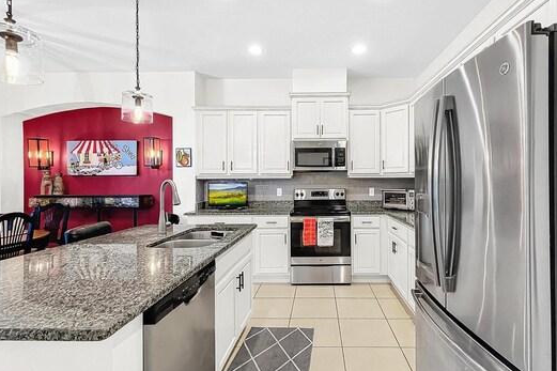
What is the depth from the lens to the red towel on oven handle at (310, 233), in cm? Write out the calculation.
Edges: (310, 217), (309, 246)
True size parallel to the image plane: about 36.3 cm
Size in the image = sqrt((310 - 309)^2 + (246 - 217)^2) = 29 px
Focal length: about 320 px
Distance from the camera = focal length * true size / size in the image = 320 * 36.3 / 29 = 400.6 cm
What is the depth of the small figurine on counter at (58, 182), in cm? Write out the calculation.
Edges: (58, 172), (58, 195)
True size parallel to the image plane: about 37.8 cm
Size in the image = 195 - 172 = 23 px
Distance from the camera = focal length * true size / size in the image = 320 * 37.8 / 23 = 525.9 cm
